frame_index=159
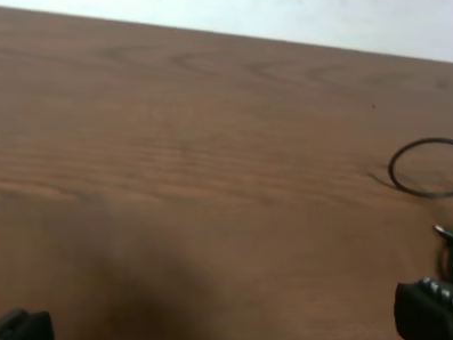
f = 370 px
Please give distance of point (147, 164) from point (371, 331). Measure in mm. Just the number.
231

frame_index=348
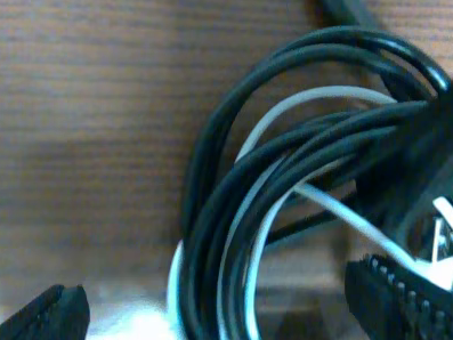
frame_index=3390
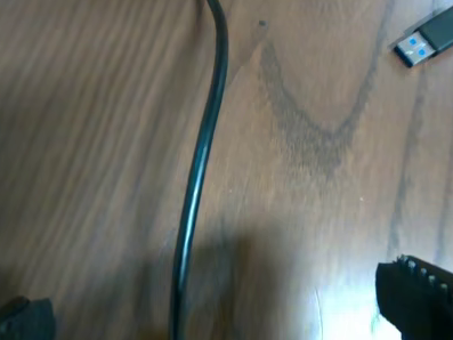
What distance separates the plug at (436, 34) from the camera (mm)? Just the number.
167

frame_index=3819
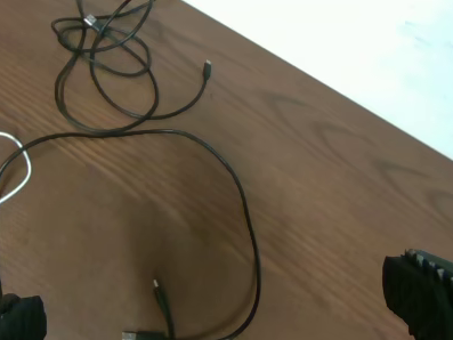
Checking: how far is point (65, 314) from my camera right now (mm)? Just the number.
339

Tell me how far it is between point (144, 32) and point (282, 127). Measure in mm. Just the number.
251

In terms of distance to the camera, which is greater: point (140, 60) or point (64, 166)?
point (140, 60)

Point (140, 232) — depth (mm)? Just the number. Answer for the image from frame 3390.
135

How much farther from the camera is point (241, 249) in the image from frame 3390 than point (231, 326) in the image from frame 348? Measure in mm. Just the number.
39

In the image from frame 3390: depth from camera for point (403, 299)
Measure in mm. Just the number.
86

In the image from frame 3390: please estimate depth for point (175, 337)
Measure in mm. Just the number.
122

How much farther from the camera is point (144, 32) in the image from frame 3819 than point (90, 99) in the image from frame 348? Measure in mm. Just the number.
446

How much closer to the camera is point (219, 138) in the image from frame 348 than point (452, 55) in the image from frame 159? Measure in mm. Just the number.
583

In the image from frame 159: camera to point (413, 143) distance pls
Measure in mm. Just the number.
471

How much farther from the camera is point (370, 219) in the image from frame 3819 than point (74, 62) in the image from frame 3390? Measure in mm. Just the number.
355

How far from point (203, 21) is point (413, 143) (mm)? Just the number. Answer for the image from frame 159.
350

